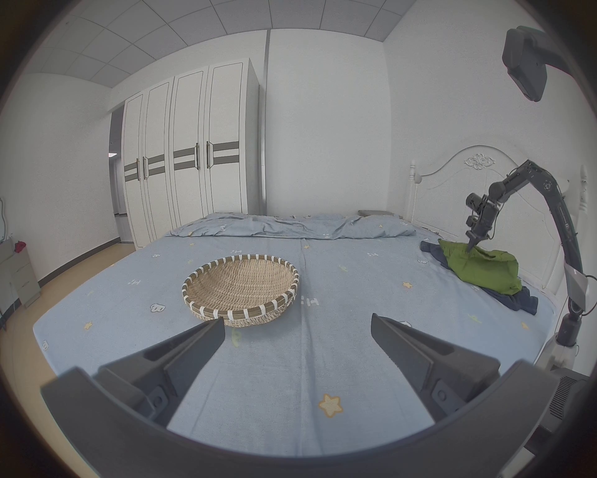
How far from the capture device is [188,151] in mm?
1182

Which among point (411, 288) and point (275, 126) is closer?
point (411, 288)

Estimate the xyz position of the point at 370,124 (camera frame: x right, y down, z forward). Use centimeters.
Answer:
(86.3, -137.6, 158.6)

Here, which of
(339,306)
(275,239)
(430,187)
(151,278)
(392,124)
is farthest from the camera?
(392,124)

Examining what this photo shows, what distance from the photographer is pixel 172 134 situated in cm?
110.8

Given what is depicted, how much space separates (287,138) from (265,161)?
370 mm

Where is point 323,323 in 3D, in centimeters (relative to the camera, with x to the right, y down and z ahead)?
(5.6, 18.5, 33.1)

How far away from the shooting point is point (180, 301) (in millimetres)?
369

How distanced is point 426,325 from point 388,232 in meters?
0.722

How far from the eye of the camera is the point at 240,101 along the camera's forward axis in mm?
1072

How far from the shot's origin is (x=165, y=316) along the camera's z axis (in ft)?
1.014

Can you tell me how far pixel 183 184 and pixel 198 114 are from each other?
656mm

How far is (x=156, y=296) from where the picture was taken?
0.371m

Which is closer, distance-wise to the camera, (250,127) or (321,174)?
(250,127)

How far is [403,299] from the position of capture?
1.275 ft

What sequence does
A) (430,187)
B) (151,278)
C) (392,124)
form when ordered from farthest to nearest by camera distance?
1. (392,124)
2. (430,187)
3. (151,278)

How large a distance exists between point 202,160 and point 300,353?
157.3 cm

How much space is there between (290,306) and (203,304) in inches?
8.47

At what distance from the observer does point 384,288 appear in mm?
446

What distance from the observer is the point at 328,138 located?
1.658 meters

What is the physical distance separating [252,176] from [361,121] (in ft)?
4.671

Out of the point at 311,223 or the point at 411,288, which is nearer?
the point at 411,288

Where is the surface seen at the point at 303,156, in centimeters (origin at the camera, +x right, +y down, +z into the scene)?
(6.3, -94.8, 172.0)
